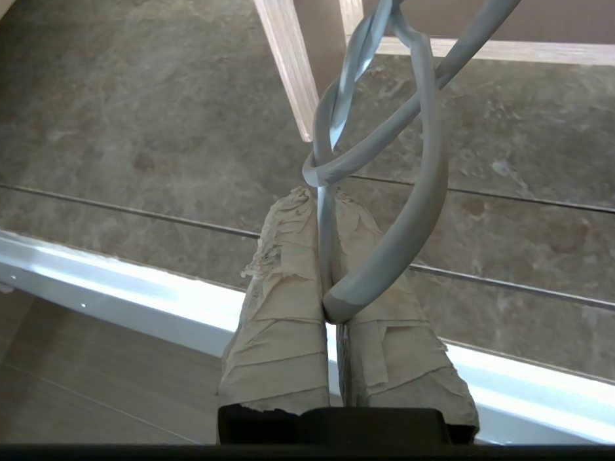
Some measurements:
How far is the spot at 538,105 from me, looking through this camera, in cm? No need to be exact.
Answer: 44 cm, roughly.
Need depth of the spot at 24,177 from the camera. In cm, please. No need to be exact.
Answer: 56 cm.
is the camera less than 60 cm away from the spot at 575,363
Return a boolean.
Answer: true
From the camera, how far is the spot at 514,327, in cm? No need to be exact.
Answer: Close to 35 cm.
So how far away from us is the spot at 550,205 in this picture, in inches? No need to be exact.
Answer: Maybe 15 in.
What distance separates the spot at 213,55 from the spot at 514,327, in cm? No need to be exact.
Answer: Just about 50 cm.
